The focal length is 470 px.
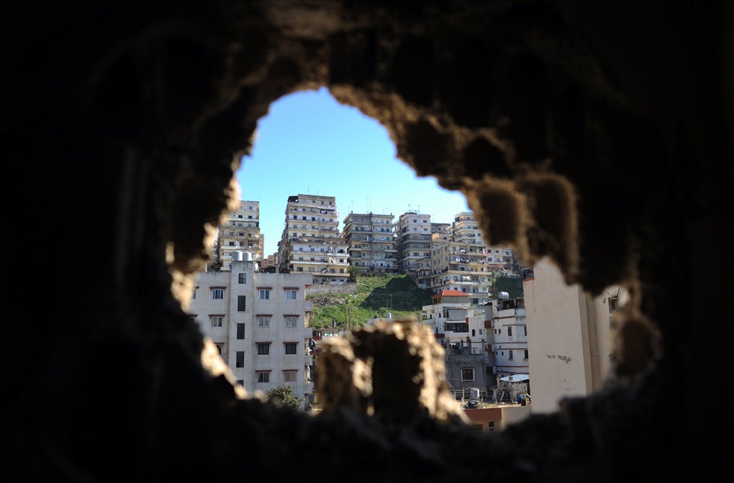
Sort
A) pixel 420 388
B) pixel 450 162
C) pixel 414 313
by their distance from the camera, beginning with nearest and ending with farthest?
1. pixel 450 162
2. pixel 420 388
3. pixel 414 313

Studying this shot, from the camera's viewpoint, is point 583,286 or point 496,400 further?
point 496,400

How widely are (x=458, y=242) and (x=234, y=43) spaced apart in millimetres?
54217

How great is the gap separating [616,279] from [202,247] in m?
3.92

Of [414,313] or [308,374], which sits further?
[414,313]

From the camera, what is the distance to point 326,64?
4.44 metres

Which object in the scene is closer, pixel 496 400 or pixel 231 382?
pixel 231 382

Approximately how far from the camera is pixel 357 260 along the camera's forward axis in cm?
6150

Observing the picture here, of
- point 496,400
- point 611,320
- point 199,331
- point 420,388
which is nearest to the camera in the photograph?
point 199,331

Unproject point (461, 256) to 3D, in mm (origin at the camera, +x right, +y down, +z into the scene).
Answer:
(11215, 1817, 55188)

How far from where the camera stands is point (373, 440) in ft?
13.5

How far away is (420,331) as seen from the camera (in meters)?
6.70

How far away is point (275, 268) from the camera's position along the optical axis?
40781mm

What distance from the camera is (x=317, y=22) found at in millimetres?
3922

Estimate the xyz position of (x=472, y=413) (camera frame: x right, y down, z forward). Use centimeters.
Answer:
(376, 614, 1666)

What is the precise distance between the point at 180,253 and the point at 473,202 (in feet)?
10.6

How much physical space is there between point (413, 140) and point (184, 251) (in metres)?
2.67

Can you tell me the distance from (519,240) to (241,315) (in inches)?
758

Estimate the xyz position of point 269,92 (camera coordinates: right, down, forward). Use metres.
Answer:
(-0.98, -1.48, 4.65)

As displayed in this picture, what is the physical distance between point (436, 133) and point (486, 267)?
52.5 meters

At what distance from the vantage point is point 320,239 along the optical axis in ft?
186

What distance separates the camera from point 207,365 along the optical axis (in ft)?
13.5

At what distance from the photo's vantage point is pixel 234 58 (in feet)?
12.5
